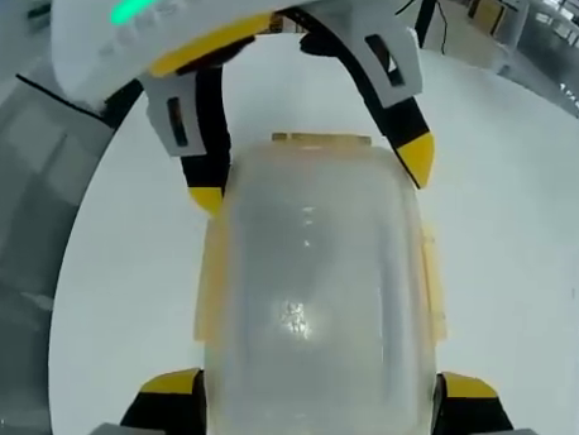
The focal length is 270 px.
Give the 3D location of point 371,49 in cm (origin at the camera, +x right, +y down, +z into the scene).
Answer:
(2.9, -6.5, 8.3)

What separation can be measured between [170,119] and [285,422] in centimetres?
16.8

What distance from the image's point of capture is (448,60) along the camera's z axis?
1.223ft

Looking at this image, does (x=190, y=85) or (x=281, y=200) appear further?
(x=281, y=200)

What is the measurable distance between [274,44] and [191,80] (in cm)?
36.4

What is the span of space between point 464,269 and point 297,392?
0.167 meters

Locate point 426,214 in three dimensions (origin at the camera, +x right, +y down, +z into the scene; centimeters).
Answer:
(12.1, -0.5, 21.4)

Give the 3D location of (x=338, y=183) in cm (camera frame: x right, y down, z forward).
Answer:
(3.1, -2.2, 16.8)

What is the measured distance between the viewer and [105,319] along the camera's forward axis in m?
0.182

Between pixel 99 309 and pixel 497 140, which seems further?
pixel 497 140

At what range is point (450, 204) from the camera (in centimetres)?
21.8

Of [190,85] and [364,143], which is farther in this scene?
[364,143]

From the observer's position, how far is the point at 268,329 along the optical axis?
14.3cm

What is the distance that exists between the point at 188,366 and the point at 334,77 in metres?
0.360

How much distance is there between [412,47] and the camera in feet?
0.261

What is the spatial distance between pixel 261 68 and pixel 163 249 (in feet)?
0.914

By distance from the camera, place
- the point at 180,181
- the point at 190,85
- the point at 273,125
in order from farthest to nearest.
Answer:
the point at 273,125
the point at 180,181
the point at 190,85

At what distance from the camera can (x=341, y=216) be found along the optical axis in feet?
0.543

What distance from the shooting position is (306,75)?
1.064ft

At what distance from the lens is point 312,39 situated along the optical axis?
1.115ft

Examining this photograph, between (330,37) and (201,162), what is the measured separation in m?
0.088

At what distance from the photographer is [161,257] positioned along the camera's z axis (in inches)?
8.17

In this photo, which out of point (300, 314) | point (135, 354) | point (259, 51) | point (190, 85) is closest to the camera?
point (190, 85)
